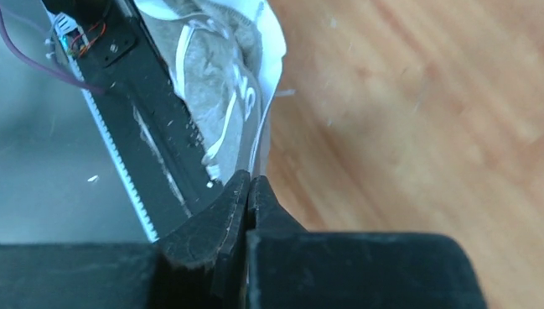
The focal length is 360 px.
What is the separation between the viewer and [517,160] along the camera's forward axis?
1.190 ft

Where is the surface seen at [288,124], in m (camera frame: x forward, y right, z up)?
(0.438, 0.020, 0.037)

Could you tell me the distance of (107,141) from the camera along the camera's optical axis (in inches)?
20.15

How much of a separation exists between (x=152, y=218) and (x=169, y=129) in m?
0.120

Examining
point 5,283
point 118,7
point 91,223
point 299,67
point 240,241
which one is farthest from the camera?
point 118,7

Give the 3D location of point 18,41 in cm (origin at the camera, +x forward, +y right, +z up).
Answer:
(60.0, -44.0, 19.5)

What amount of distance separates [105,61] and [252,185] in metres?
0.495

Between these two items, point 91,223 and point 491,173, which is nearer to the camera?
point 491,173

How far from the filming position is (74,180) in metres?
0.520

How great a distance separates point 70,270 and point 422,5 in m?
0.462

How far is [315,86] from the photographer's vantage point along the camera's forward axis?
43.5cm

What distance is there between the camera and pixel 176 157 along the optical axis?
478 millimetres

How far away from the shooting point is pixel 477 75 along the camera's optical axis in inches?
15.08

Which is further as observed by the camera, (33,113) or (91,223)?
(33,113)

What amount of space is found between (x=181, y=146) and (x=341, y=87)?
22.1cm

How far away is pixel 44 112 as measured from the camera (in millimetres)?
557

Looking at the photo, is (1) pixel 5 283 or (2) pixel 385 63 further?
(2) pixel 385 63

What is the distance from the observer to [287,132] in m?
0.438

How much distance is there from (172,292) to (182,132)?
0.452 m

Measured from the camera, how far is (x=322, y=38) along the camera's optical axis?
0.440 m

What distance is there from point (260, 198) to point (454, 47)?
373mm

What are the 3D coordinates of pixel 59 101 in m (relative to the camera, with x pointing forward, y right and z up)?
(0.551, -0.333, 0.083)

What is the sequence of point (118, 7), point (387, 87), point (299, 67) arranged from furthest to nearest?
point (118, 7)
point (299, 67)
point (387, 87)
